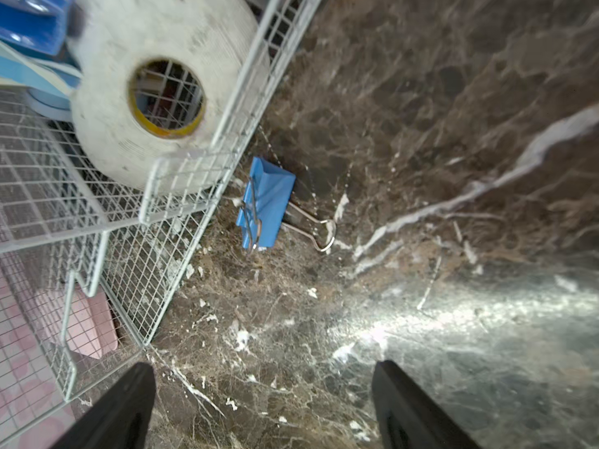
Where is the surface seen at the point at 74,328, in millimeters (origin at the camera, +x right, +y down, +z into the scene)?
(-297, 128, 327)

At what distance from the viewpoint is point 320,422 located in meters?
0.22

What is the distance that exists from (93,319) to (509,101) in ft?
1.41

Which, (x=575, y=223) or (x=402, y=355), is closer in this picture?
(x=575, y=223)

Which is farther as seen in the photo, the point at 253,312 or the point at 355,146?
the point at 253,312

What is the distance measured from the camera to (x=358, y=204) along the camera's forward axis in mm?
169

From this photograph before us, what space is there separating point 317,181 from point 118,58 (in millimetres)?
124

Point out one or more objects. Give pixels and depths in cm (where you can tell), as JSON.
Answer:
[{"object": "tape roll", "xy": [163, 96]}, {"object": "flat pink case", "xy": [89, 319], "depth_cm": 31.8}]

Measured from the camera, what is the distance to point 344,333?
0.625 feet

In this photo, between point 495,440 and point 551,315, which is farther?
point 495,440

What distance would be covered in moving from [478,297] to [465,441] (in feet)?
0.32

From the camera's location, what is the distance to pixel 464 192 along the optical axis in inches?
5.76

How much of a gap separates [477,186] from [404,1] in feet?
0.29

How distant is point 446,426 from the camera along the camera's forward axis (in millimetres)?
74

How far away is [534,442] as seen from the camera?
156 mm

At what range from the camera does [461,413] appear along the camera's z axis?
168 mm

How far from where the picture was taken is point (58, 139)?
0.15 m

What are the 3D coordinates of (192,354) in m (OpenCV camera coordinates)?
(-0.112, 0.126, 0.276)
